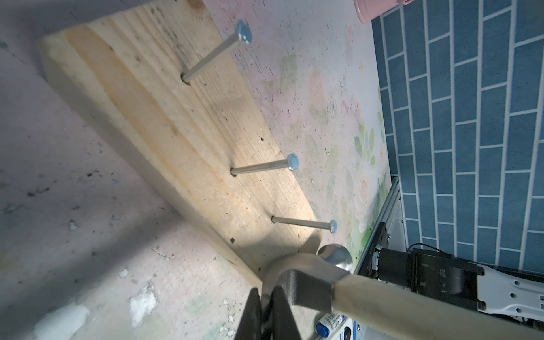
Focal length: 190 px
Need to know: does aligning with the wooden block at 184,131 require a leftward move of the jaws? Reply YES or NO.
YES
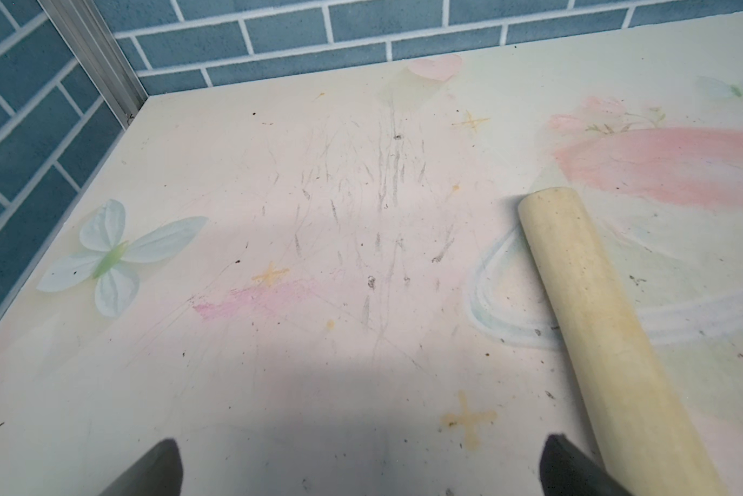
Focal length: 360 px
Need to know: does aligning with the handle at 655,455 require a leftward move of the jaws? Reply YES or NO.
NO
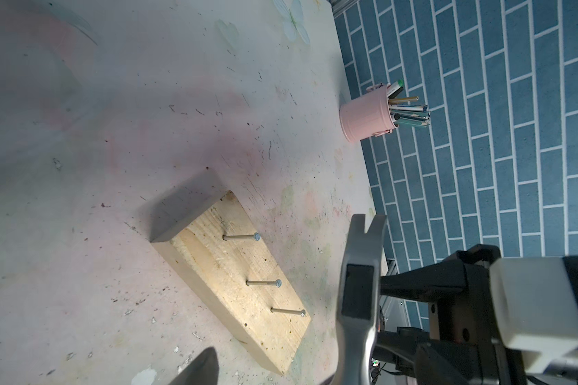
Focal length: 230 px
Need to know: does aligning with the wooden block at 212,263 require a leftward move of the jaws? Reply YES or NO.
YES
